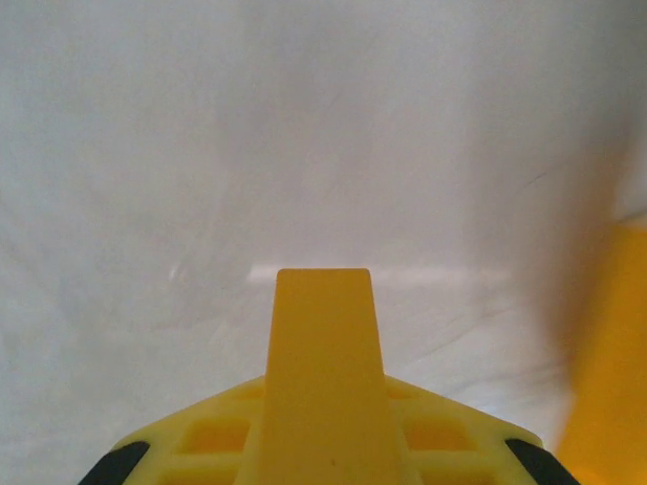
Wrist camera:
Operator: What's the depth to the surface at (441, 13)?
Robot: 11.6cm or so.
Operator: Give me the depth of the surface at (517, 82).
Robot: It's about 12.6cm away.
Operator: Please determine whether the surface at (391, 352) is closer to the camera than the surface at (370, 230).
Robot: no
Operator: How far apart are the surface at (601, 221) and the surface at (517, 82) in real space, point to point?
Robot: Approximately 6.4cm.
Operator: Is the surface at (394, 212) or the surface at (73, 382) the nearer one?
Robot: That would be the surface at (394, 212).
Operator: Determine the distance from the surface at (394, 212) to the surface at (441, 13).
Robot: roughly 6.2cm
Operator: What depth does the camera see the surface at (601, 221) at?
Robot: Roughly 14.9cm from the viewpoint.
